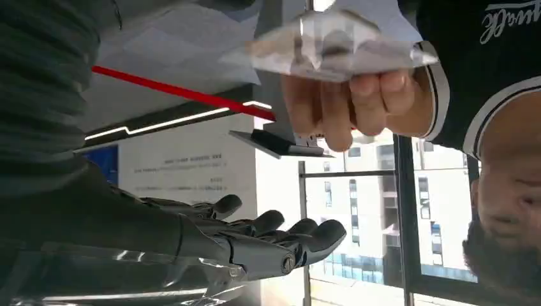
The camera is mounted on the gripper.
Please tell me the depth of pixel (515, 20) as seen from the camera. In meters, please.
0.500 m
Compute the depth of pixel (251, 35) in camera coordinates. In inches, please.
91.0 in
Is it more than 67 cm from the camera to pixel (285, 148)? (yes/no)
Yes
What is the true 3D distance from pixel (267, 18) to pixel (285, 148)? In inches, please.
26.4 in
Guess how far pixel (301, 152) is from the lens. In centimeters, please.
120.3 cm
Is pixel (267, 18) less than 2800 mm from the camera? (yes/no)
Yes
